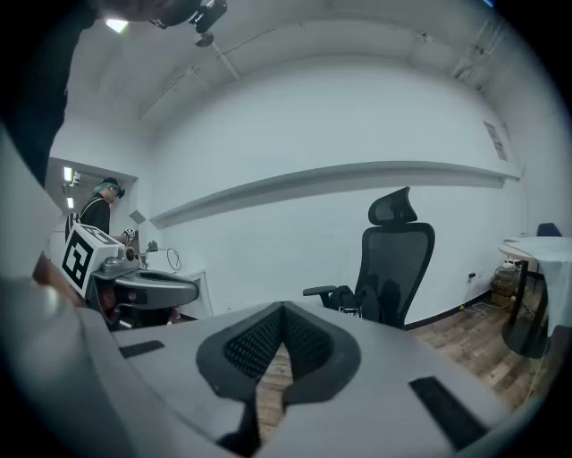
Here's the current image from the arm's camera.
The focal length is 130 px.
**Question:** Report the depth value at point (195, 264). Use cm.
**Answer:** Looks like 126.2 cm.

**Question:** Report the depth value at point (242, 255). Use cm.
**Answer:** Looks like 114.4 cm.

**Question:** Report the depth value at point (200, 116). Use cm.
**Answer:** Looks like 107.5 cm.

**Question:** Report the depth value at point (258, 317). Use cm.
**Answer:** Looks like 8.1 cm.

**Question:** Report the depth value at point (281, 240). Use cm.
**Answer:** Looks like 107.1 cm.

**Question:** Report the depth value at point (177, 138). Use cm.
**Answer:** Looks like 114.9 cm.

